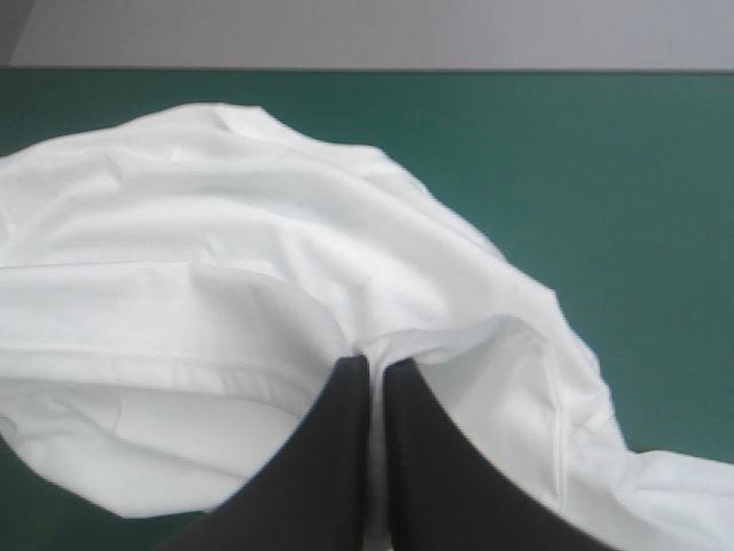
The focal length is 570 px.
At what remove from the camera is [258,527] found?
63mm

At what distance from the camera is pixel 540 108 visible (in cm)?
36.8

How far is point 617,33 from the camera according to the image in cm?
37.0

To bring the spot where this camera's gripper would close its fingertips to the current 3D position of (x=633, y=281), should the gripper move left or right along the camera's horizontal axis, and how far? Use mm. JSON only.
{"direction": "right", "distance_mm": 148}

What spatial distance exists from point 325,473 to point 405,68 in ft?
1.189

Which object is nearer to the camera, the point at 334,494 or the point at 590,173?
the point at 334,494

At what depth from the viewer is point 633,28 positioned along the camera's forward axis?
1.211ft

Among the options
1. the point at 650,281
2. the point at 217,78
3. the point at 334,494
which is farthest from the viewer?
the point at 217,78

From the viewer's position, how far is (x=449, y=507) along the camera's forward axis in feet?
0.223

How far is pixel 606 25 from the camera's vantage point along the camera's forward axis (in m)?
0.374

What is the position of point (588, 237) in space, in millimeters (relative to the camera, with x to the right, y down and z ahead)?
(130, -7, 333)

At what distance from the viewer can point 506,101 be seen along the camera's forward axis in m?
0.375

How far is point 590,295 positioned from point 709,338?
6.1cm

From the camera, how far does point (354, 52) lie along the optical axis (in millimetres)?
416

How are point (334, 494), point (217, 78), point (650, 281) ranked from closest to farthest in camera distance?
point (334, 494), point (650, 281), point (217, 78)

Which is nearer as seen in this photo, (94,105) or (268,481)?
(268,481)

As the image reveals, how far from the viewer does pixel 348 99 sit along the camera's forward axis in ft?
1.328

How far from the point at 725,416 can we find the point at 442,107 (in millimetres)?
242

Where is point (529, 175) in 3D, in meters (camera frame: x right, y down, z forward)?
(0.102, -0.046, 0.354)

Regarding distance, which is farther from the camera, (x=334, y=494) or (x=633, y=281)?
(x=633, y=281)

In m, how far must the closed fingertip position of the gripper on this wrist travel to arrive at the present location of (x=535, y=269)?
0.232

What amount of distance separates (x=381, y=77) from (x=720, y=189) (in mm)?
225

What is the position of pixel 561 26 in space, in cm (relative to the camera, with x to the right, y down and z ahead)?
(13.1, -14.8, 38.2)

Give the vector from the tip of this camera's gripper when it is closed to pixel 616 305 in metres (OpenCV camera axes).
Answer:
(0.138, -0.001, 0.194)

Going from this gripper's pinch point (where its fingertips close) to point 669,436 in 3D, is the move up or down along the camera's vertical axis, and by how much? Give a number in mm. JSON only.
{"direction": "down", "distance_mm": 63}

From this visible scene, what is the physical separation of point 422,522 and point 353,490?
13mm

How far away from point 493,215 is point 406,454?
28.3 centimetres
